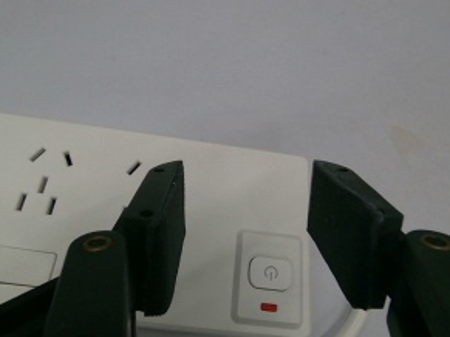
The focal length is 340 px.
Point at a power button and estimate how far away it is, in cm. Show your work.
Location: (269, 271)
Edge pixels: (249, 273), (291, 273)
Size in pixels = 291 - 249 = 42 px
Physical size ≈ 1.8 cm
Depth = focal length × physical size / size in pixels = 340 × 1.8 / 42 = 14.6 cm
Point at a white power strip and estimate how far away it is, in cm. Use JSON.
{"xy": [14, 183], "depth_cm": 14.6}
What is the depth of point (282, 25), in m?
0.235
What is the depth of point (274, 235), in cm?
14.7
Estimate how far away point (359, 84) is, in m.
0.221
